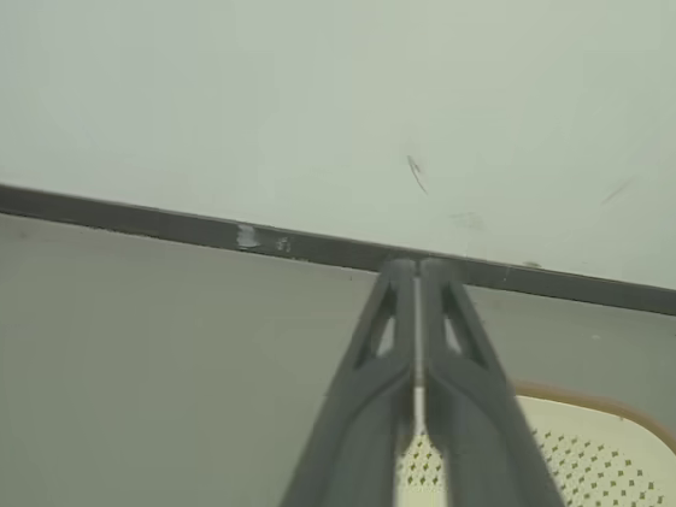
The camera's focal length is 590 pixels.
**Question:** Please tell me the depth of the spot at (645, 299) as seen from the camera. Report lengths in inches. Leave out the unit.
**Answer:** 30.5

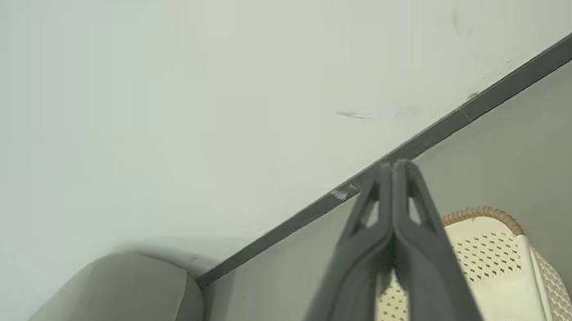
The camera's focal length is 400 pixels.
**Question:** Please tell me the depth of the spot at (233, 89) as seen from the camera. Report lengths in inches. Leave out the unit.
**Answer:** 27.7

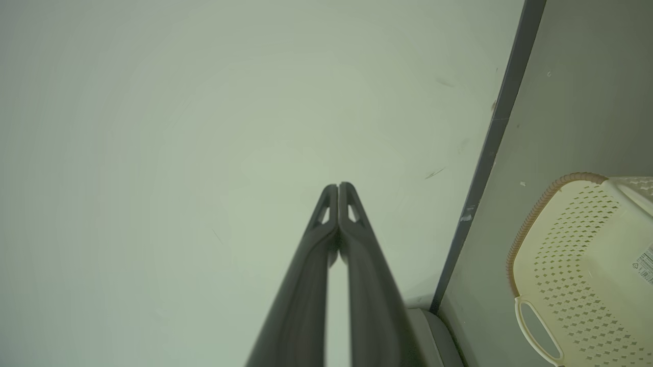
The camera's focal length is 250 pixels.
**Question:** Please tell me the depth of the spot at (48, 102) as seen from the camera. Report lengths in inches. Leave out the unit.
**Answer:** 16.3

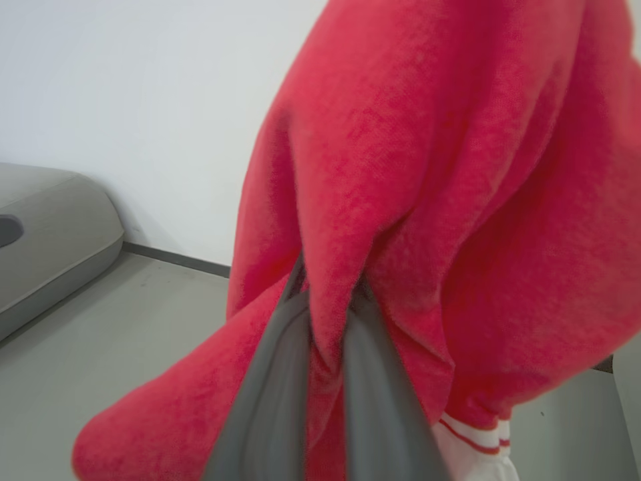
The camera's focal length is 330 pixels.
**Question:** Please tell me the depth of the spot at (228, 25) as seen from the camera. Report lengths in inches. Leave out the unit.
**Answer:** 21.1

